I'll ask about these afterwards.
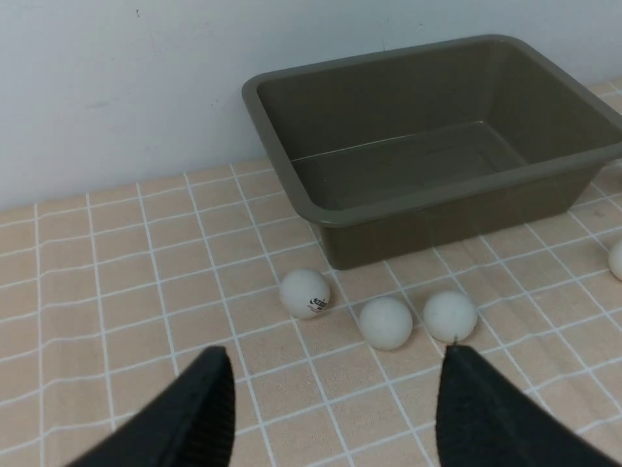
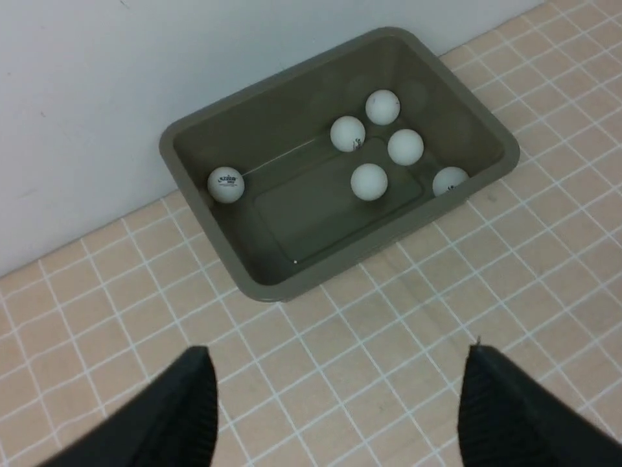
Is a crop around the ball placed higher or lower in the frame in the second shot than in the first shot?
higher

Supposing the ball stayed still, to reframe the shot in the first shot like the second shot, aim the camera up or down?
down

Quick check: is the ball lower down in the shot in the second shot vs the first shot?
no

